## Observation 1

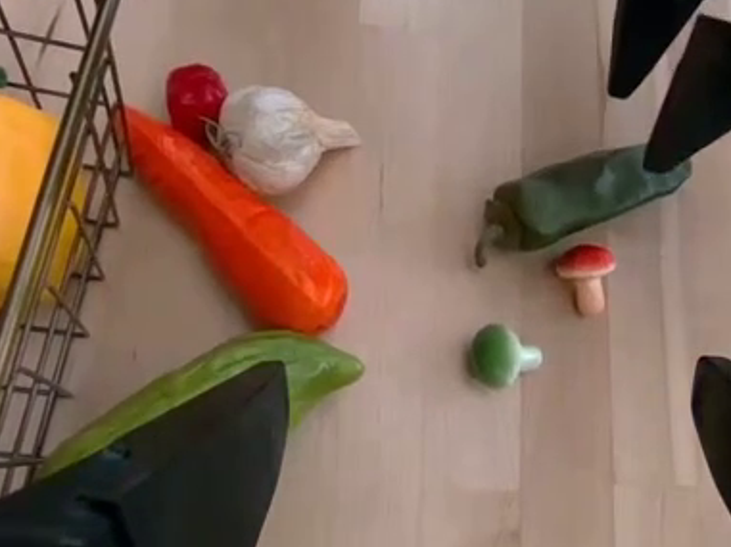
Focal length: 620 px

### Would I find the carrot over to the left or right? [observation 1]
left

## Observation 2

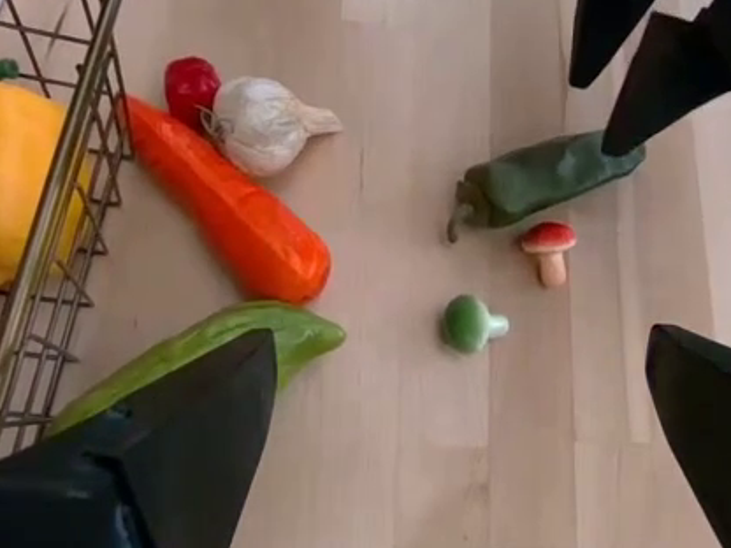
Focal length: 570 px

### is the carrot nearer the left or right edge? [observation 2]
left

